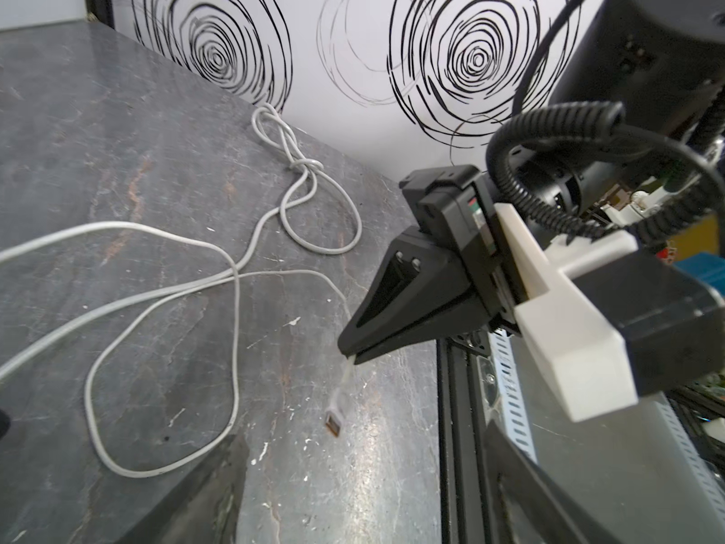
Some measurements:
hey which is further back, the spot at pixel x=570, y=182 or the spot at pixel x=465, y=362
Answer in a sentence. Given the spot at pixel x=570, y=182 and the spot at pixel x=465, y=362, the farther one from the lens is the spot at pixel x=465, y=362.
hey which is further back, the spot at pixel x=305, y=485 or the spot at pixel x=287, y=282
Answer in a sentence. Given the spot at pixel x=305, y=485 and the spot at pixel x=287, y=282, the farther one from the lens is the spot at pixel x=287, y=282.
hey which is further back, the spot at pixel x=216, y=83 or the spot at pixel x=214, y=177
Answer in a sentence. Given the spot at pixel x=216, y=83 and the spot at pixel x=214, y=177, the farther one from the lens is the spot at pixel x=216, y=83.
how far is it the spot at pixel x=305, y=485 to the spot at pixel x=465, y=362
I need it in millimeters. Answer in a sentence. Between the spot at pixel x=305, y=485 and the spot at pixel x=465, y=362, the distance is 252mm.
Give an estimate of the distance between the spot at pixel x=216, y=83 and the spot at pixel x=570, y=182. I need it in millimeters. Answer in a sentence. The segment joining the spot at pixel x=216, y=83 and the spot at pixel x=570, y=182 has a length of 712mm.
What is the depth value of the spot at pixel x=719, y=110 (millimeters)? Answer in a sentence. The photo places the spot at pixel x=719, y=110 at a depth of 127mm.
